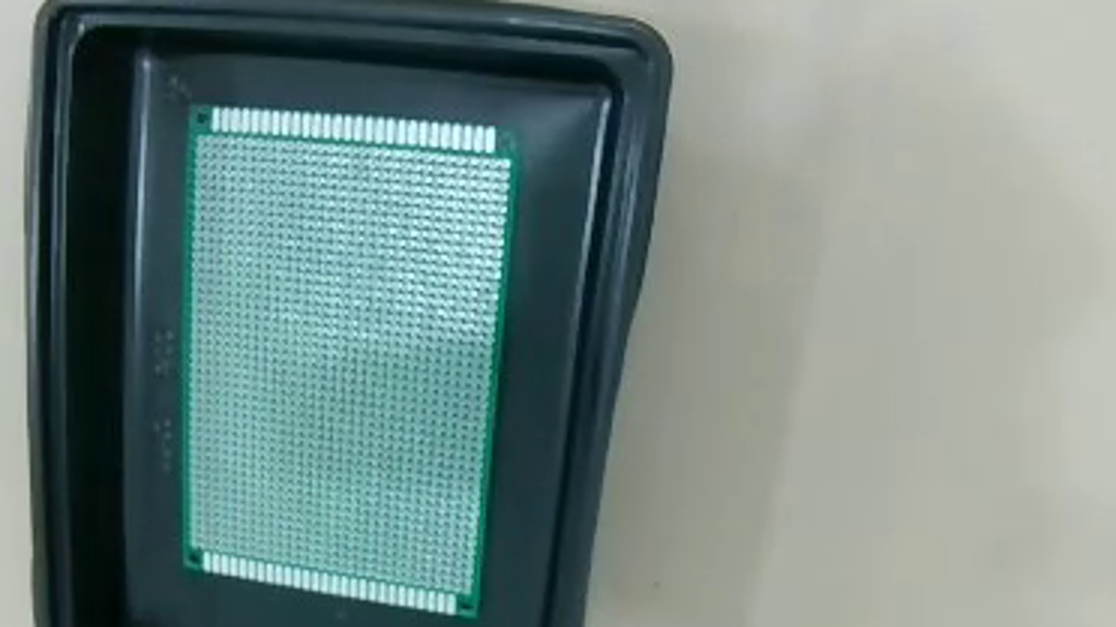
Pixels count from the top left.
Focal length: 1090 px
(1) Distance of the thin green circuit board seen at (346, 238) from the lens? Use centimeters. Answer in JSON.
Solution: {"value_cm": 24.8}
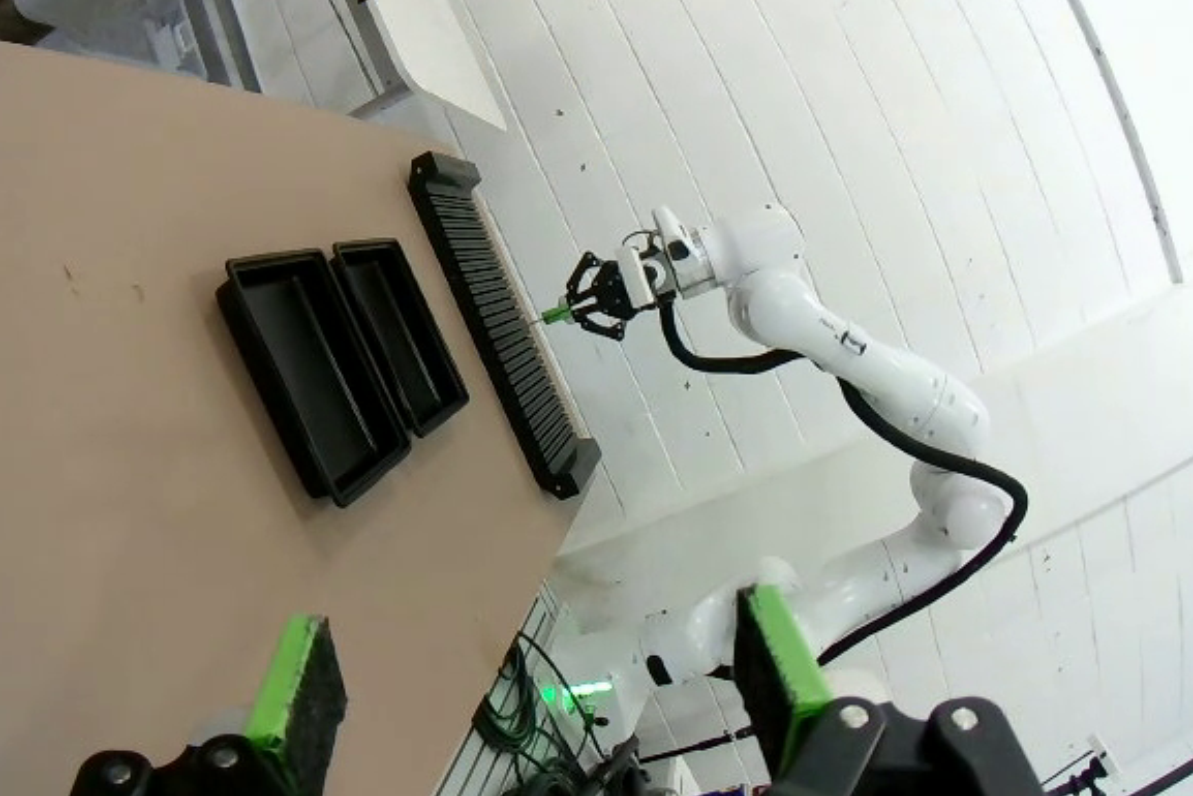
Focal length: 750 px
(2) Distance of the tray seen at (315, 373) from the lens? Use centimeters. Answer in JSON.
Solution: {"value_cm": 57.3}
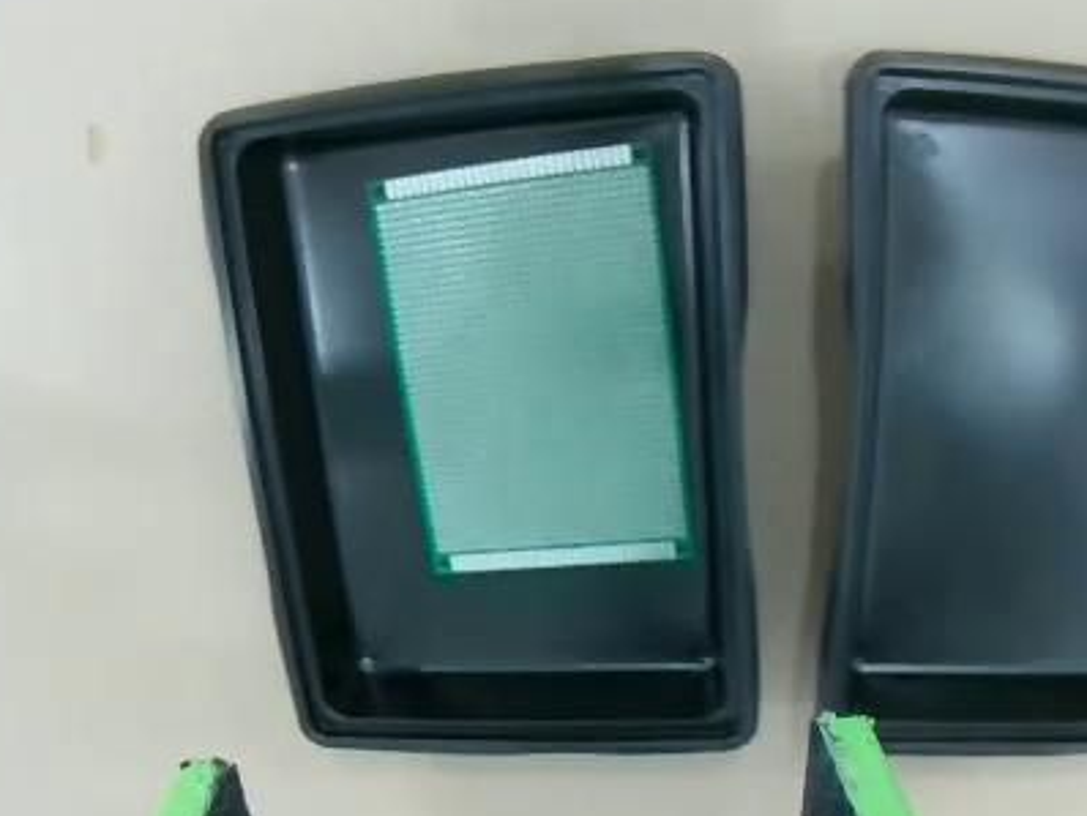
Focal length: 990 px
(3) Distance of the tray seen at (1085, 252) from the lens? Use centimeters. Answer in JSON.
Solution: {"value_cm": 24.1}
